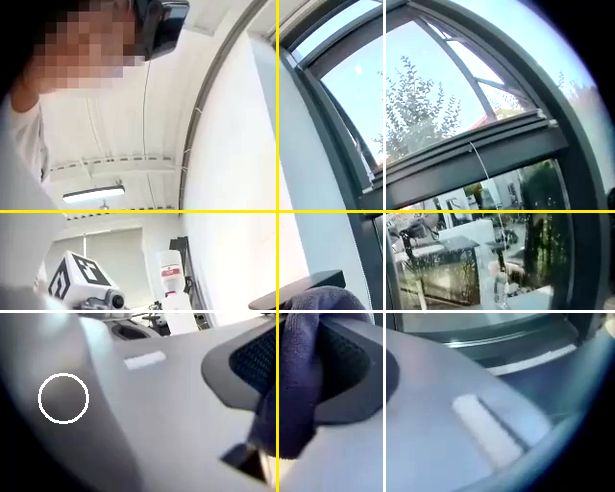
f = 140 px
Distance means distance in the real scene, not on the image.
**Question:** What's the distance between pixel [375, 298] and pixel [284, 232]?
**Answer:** 0.356 metres

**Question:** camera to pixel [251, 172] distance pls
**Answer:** 0.375 metres

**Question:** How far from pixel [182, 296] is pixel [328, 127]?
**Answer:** 1.778 metres

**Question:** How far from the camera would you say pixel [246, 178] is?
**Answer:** 0.398 metres

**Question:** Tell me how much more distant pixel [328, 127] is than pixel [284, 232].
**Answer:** 0.155 metres

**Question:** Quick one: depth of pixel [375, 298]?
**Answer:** 0.423 metres

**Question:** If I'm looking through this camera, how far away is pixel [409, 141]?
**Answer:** 0.369 metres

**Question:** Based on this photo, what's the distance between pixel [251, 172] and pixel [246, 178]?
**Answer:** 0.033 metres

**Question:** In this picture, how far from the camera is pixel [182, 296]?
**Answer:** 1.147 metres

